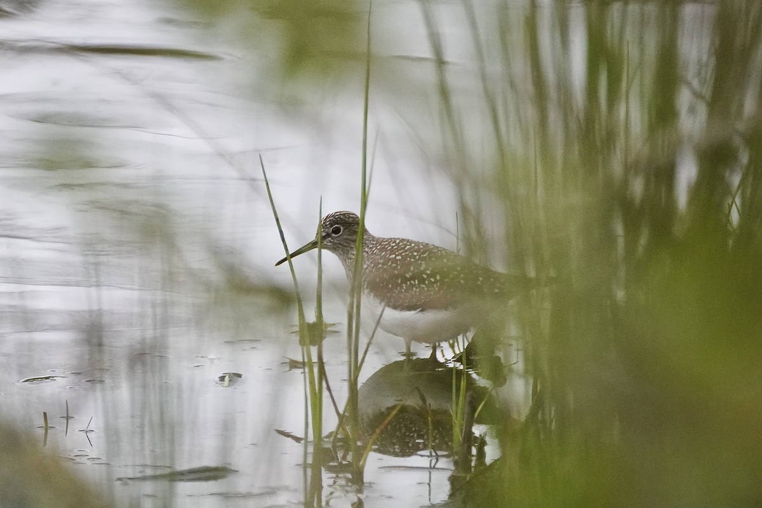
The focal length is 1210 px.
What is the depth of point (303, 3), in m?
0.511
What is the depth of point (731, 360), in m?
0.494
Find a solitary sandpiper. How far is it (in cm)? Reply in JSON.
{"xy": [414, 282], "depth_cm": 96.2}
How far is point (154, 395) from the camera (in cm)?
62.5
